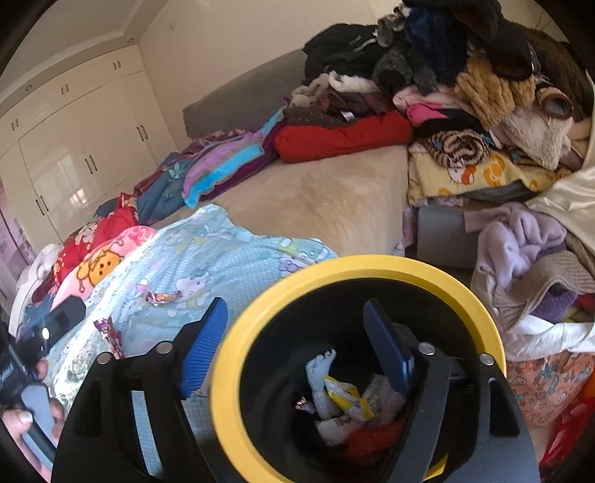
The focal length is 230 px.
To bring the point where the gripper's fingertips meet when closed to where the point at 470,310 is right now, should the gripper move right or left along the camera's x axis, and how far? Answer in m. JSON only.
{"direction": "right", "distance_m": 0.171}

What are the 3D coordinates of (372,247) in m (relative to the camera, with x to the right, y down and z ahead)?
(0.177, 0.007, 0.503)

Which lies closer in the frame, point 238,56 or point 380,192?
point 380,192

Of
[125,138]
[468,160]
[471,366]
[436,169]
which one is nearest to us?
[471,366]

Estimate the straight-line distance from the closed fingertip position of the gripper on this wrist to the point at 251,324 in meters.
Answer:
0.12

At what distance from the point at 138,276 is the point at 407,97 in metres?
0.98

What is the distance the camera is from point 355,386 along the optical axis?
33.6 centimetres

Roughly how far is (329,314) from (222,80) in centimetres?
229.3

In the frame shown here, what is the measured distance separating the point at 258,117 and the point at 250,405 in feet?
5.72

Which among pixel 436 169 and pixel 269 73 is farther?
pixel 269 73

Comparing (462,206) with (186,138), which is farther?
(186,138)

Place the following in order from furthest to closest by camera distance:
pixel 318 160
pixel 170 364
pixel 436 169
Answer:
pixel 318 160, pixel 436 169, pixel 170 364

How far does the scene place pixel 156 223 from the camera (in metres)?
0.86

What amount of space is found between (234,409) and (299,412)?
0.633ft

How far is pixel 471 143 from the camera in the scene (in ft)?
1.57

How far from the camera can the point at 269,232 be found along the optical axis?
0.46 m

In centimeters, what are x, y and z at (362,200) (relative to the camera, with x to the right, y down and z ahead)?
(15.5, -10.1, 50.6)

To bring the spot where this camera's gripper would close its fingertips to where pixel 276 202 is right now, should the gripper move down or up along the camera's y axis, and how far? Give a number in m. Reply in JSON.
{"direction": "up", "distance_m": 0.143}

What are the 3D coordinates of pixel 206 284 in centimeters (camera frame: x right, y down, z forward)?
(-15.4, 6.9, 37.2)

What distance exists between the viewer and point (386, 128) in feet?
2.18

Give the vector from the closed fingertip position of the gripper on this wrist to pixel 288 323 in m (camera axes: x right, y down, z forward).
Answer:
(-0.009, 0.060, 0.136)

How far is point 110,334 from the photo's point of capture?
28.6cm

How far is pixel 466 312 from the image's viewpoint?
17.1 centimetres

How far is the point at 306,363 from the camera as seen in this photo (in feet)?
1.05

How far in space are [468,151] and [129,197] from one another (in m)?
1.45

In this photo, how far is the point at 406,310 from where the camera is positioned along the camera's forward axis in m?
0.25

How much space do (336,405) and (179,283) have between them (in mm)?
366
